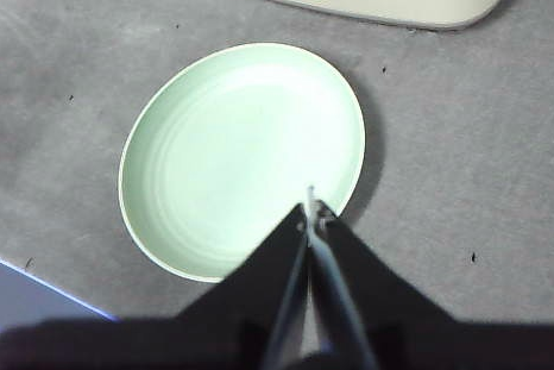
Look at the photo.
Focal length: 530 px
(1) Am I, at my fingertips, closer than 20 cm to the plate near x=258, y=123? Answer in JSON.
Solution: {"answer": false}
